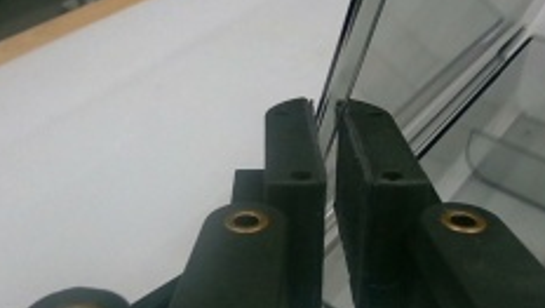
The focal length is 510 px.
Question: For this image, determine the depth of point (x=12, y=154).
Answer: 0.261m

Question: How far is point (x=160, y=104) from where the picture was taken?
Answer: 0.290m

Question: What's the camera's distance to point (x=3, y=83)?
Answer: 0.311m

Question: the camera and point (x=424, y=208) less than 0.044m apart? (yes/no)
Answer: No

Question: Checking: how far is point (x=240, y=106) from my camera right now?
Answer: 0.285m

